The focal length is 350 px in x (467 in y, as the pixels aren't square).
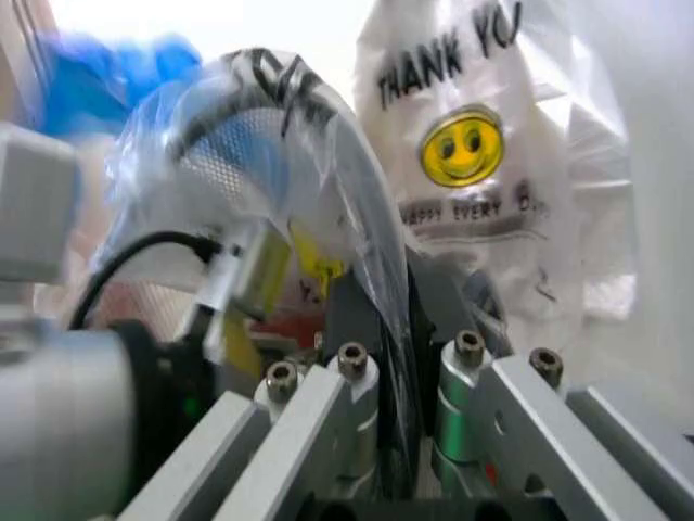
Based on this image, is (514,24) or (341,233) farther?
(514,24)

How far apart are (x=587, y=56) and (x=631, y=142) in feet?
0.283

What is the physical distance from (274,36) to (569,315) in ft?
1.553

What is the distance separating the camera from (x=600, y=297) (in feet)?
1.185

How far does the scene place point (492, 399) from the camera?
0.075m

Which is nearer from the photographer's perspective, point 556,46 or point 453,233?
point 556,46

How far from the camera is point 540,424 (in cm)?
6.2

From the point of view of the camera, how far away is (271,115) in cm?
12.1

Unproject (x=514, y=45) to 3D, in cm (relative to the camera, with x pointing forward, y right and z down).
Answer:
(31.2, 15.2, -14.6)

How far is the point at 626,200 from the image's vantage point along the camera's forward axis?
0.334m

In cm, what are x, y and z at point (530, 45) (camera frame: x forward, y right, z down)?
(30.1, 16.0, -14.0)

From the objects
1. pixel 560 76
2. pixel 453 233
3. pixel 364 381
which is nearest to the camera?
pixel 364 381

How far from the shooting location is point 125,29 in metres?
0.654

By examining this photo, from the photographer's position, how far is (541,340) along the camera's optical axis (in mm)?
426

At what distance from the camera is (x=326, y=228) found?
0.121m

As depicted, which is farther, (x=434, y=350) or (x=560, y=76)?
(x=560, y=76)

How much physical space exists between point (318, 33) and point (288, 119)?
42.2 cm

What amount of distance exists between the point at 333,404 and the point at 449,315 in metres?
0.043

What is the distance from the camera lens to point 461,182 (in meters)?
0.425

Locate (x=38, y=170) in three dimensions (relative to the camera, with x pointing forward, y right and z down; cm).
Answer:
(13.2, -11.6, -2.6)

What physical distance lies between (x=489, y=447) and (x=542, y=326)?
39.6cm

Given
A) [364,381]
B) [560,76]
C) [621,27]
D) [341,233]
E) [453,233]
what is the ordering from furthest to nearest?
[453,233]
[621,27]
[560,76]
[341,233]
[364,381]

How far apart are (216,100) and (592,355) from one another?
0.473 metres
